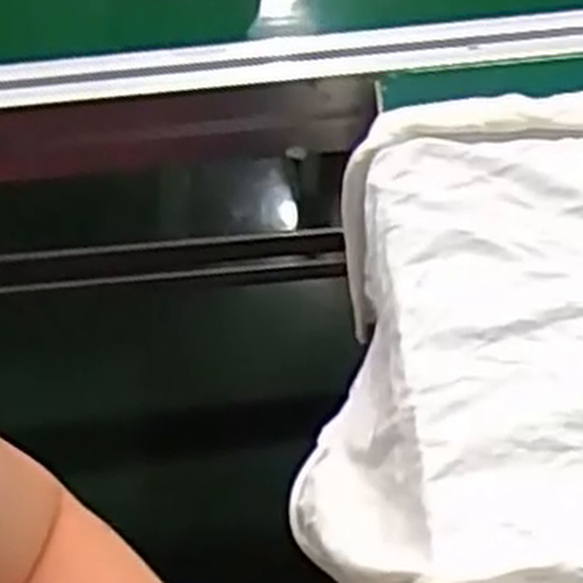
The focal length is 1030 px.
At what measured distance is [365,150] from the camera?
58.7cm

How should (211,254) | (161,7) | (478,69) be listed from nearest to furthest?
(478,69) < (161,7) < (211,254)

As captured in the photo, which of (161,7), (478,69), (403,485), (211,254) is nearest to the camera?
(403,485)

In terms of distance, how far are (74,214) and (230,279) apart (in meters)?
0.468

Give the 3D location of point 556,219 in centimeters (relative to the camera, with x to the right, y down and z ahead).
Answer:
(13.8, -3.7, 53.6)

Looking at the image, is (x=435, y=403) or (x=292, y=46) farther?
(x=292, y=46)

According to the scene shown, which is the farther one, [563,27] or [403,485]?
[563,27]

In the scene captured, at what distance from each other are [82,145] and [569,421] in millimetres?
349

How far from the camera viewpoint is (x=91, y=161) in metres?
0.665

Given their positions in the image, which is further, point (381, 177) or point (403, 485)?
point (381, 177)

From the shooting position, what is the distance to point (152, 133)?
0.645 meters

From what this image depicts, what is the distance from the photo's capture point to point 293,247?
4.155 feet

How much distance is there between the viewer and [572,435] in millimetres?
455

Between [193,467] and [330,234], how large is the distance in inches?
12.88

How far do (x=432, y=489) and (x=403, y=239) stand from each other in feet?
0.475

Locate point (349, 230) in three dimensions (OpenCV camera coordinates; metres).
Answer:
(0.036, -0.037, 0.641)

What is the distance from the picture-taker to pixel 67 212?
1.653 meters

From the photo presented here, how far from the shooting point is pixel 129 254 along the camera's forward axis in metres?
1.272

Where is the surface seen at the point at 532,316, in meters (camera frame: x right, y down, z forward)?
(0.118, 0.012, 0.501)

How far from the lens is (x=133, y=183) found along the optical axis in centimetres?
162.4

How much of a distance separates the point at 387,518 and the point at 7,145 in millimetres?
344

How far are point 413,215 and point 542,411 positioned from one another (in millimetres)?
140

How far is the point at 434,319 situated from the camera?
19.91 inches
